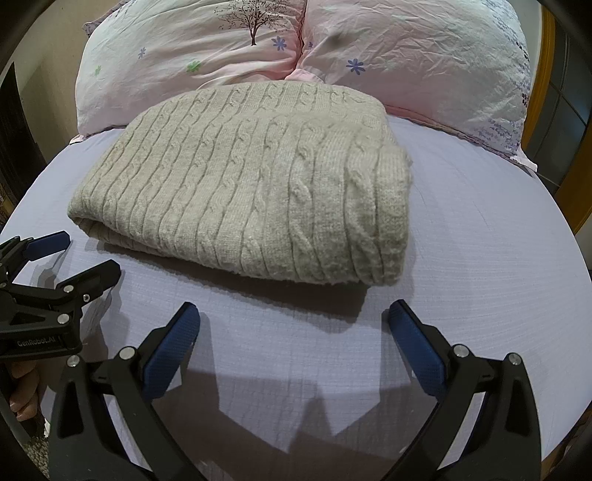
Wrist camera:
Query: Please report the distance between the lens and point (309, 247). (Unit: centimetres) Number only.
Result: 8.7
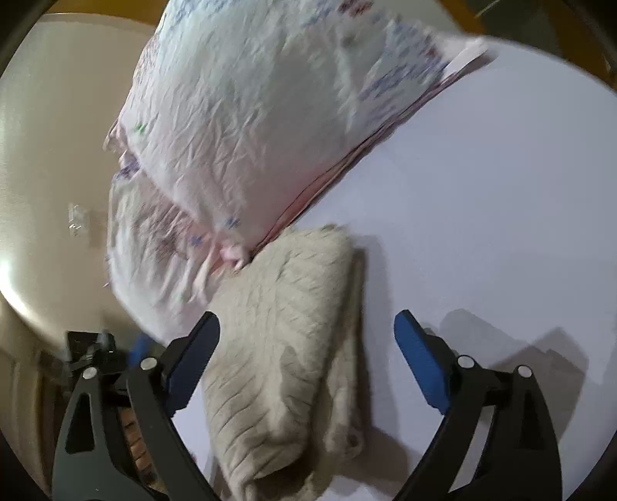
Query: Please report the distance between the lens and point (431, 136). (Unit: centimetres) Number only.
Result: 19.8
